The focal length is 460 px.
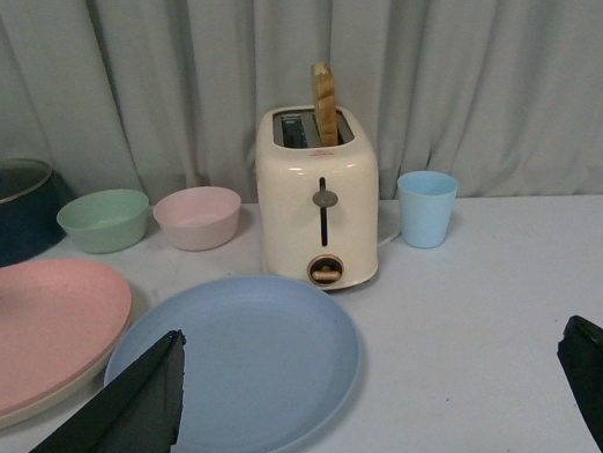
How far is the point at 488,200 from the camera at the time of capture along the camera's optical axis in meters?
0.71

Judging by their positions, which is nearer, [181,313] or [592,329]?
[592,329]

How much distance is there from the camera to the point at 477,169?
2.189 ft

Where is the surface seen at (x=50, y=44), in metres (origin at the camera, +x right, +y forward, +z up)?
(-0.310, 0.575, 0.225)

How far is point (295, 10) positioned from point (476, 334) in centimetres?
42.7

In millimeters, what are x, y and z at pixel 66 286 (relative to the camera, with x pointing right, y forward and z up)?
(-275, 543, -70)

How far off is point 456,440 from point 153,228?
1.597 ft

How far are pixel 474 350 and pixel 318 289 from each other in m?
0.17

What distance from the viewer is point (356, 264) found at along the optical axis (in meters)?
0.50

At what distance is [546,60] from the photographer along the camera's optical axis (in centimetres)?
57.7

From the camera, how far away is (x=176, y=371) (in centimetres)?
9.5

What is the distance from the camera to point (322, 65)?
510 millimetres

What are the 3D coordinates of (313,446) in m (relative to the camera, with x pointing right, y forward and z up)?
(0.010, 0.360, -0.174)

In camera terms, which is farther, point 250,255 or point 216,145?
point 216,145

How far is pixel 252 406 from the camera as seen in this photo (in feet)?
1.29

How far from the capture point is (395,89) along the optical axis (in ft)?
2.00

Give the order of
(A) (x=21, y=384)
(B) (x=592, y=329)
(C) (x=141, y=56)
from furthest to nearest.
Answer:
(C) (x=141, y=56) > (A) (x=21, y=384) > (B) (x=592, y=329)

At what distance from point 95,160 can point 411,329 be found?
0.50m

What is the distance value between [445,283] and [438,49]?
28.7cm

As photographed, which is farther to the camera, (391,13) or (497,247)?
(497,247)

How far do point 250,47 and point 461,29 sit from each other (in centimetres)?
26.1

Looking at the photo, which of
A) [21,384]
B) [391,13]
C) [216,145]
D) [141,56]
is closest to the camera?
[21,384]

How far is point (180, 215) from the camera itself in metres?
0.66
